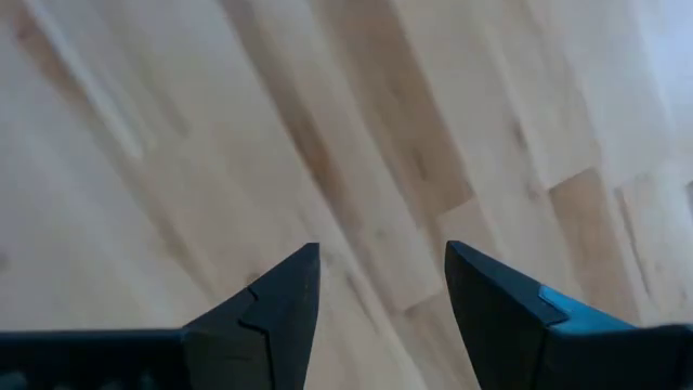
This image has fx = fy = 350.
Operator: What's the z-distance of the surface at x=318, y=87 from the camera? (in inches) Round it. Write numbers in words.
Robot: eight inches
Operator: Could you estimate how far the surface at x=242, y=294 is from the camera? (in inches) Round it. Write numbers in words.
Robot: three inches
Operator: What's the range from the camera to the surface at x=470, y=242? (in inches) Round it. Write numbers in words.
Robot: nine inches
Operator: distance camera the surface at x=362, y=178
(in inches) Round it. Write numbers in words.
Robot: nine inches
